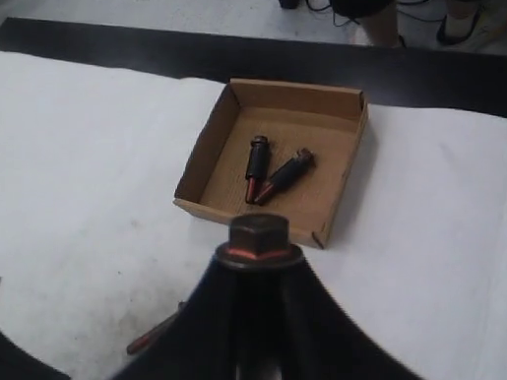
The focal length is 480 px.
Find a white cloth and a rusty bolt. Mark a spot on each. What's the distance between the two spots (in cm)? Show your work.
White cloth: pixel (447, 259), depth ~ 40.3 cm
Rusty bolt: pixel (256, 234), depth ~ 10.5 cm
Gap in the image plane ~ 17.2 cm
Depth gap = 40.3 - 10.5 = 29.8 cm
Straight-line distance = sqrt(gap in the image plane**2 + depth gap**2) = sqrt(17.2**2 + 29.8**2) = 34.4 cm
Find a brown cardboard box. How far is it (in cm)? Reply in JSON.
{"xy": [322, 119], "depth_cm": 50.9}
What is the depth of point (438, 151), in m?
0.449
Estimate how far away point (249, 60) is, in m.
0.592
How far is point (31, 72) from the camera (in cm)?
73.1
